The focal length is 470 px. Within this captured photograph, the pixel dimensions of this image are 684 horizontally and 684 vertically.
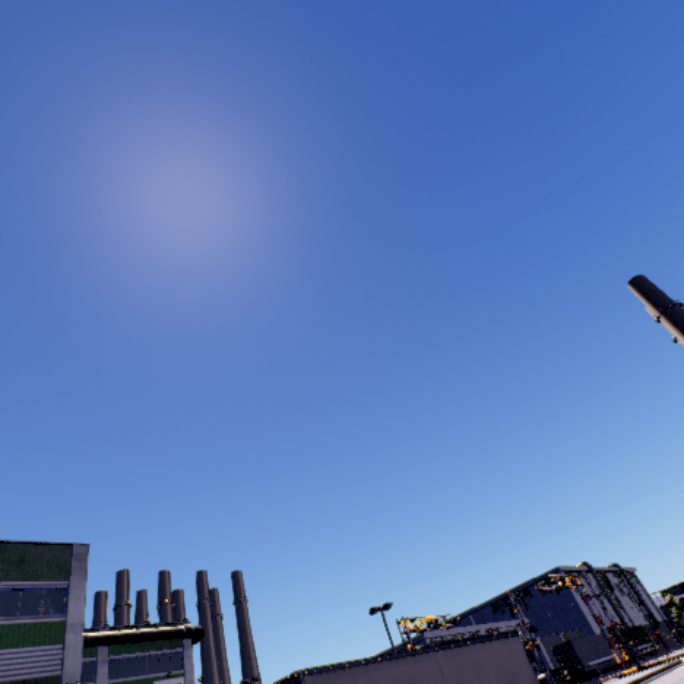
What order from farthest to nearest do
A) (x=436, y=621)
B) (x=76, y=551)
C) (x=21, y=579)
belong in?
1. (x=436, y=621)
2. (x=76, y=551)
3. (x=21, y=579)

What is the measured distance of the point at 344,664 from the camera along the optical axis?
17353 millimetres

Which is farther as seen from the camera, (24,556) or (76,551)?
(76,551)

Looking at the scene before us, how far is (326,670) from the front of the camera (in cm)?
1666

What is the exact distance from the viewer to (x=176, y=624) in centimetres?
4390

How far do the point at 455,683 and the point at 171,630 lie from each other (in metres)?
32.4

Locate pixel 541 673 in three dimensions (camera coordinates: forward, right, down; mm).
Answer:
(34171, 14604, 24662)

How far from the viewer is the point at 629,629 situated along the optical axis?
65.2 metres

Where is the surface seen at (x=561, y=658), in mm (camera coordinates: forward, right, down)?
(52453, 24645, 36069)

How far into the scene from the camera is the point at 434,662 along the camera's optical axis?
799 inches

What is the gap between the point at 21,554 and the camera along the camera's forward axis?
25.5 metres

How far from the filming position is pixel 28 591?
81.0 ft

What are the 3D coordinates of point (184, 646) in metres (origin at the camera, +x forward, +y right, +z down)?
(42.91, -15.28, 29.51)

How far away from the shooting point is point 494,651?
76.7 ft

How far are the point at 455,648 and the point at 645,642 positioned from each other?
6416 cm

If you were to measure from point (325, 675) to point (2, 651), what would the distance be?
1790 cm

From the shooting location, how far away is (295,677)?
1593cm

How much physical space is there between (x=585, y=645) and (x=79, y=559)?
185 ft

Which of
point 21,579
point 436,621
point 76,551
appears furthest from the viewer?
point 436,621

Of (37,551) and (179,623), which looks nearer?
(37,551)

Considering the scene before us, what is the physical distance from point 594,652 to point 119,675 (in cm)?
5183

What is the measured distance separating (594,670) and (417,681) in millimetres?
46969
